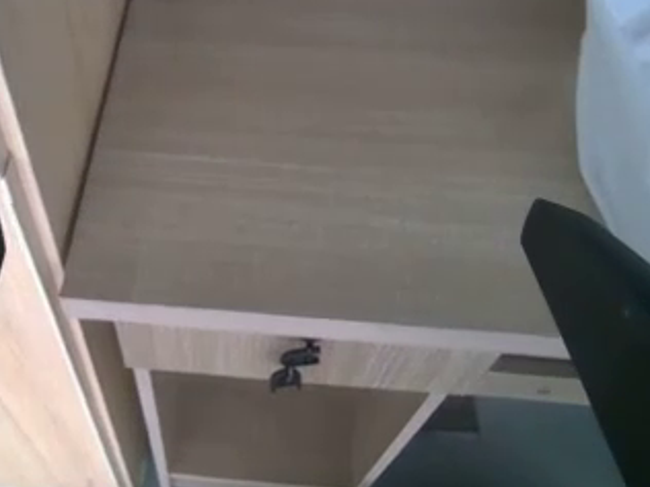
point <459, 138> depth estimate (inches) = 21.8
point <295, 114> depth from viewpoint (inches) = 21.3
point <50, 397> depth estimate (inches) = 23.5
